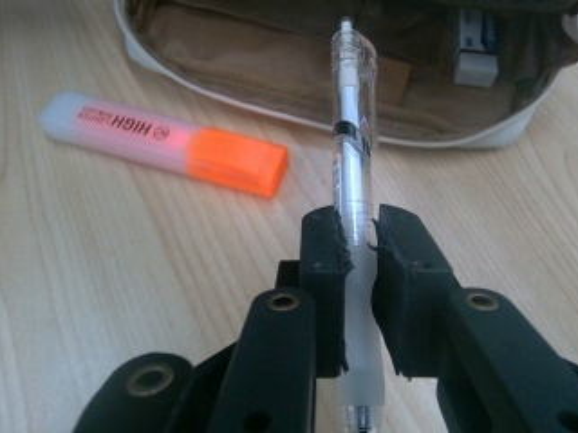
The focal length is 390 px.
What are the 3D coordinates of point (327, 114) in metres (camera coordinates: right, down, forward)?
(0.019, -0.048, 0.182)

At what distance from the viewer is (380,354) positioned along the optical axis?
84 millimetres

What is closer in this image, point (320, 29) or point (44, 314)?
point (44, 314)

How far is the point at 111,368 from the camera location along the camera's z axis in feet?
0.501

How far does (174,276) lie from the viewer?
166mm

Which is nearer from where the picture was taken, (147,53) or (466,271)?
(466,271)

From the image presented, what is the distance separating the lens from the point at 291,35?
204 mm

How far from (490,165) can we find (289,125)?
0.095 meters

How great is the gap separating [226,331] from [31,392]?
0.243 ft

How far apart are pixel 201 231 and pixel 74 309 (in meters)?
0.058

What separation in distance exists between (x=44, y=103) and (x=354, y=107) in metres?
0.182

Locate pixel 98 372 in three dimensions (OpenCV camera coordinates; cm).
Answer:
(-7.1, 5.9, 15.3)

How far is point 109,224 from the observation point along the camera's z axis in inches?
7.08

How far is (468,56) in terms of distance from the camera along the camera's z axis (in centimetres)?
17.5

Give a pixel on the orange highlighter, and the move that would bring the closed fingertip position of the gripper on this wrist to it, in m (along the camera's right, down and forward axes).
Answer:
(165,141), offset (-0.073, -0.040, 0.068)

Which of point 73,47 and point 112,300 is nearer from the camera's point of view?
point 112,300

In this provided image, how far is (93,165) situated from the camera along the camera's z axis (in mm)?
195

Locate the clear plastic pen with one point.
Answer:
(353, 136)

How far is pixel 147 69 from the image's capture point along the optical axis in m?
0.219
